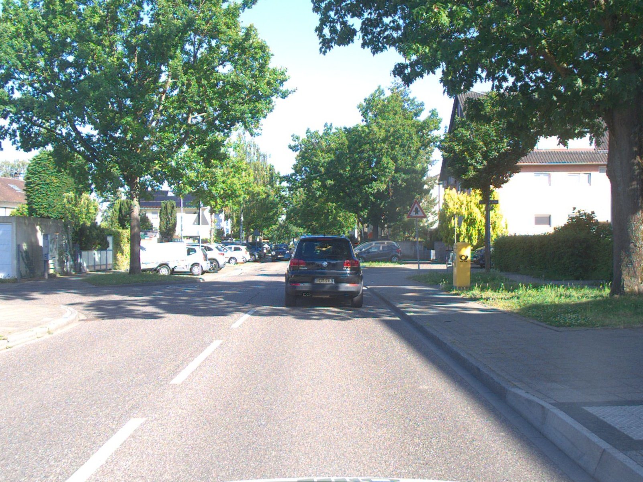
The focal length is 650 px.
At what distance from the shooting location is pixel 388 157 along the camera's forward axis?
5129cm

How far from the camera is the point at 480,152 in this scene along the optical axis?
2340cm

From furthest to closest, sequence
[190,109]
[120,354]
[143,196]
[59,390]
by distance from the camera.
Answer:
[143,196]
[190,109]
[120,354]
[59,390]

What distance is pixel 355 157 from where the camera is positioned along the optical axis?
2089 inches

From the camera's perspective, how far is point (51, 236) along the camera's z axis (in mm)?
26285

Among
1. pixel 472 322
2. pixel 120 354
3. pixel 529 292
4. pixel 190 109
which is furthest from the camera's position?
pixel 190 109

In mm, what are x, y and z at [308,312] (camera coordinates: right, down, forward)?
(-278, 1440, 13656)

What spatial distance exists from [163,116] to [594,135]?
18.0 metres

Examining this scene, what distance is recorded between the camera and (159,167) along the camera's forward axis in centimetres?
2556

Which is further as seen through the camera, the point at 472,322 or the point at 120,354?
the point at 472,322

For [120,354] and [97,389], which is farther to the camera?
[120,354]

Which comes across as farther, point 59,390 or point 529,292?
point 529,292

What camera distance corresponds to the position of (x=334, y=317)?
12939mm

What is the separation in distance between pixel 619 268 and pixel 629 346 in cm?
561

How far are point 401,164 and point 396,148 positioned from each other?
2.76 m

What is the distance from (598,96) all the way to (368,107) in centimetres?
4595

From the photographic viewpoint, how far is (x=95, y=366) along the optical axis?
7.77m

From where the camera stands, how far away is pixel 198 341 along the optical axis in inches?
384

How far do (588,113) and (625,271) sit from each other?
315 centimetres

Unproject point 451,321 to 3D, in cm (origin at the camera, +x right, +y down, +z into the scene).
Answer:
(228, 135, 1144)

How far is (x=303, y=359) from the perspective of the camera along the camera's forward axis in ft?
26.9

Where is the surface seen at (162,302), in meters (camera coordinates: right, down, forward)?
(-4.04, 1.50, 16.50)

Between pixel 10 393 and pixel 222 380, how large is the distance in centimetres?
214
